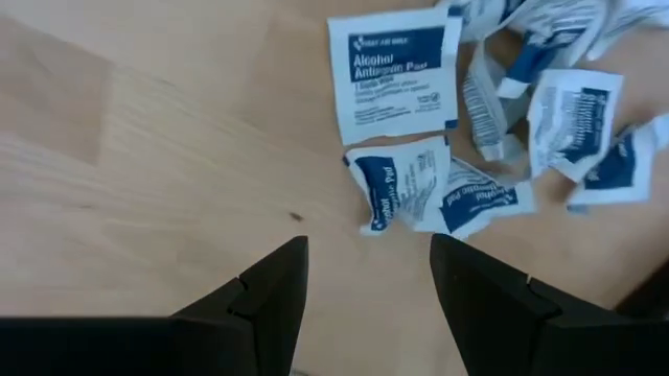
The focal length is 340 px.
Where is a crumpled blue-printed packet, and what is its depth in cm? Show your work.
Location: (395, 183)
Opposite edges: (395, 145), (407, 226)
Size in pixels = √((407 − 395)² + (226 − 145)²) = 82 px
Real size ≈ 3.6 cm
Depth = focal length × real size / size in pixels = 340 × 3.6 / 82 = 14.9 cm
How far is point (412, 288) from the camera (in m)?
0.182
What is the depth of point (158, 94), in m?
0.134
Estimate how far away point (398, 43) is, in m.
0.127
